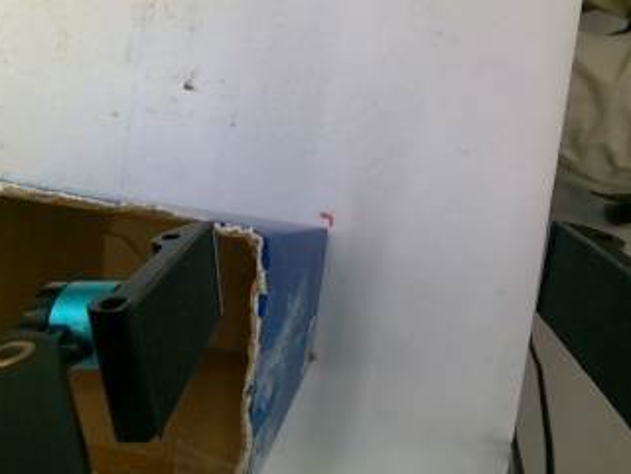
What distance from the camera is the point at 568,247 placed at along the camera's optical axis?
9.4 centimetres

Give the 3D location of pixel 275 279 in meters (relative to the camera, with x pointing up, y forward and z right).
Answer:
(-0.014, 0.146, -0.013)

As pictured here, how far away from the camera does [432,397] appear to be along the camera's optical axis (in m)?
0.287

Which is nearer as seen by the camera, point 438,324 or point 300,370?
point 300,370

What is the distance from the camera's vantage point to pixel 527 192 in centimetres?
27.5

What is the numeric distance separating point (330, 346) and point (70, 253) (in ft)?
0.583

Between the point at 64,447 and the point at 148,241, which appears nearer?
the point at 64,447

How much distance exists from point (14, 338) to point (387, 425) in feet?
0.884

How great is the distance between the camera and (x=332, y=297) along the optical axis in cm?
29.6

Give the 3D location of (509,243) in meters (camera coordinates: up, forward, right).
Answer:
(-0.005, 0.278, 0.130)

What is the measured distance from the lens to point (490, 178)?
279 mm

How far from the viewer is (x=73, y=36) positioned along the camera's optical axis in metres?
0.320

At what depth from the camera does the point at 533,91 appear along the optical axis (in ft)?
0.898

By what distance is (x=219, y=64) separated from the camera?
0.999 feet

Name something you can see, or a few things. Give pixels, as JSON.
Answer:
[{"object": "box", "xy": [290, 297]}]

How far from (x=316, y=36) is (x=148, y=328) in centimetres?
27.0

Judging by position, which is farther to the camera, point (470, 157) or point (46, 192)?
point (470, 157)

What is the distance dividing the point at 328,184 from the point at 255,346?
175 mm
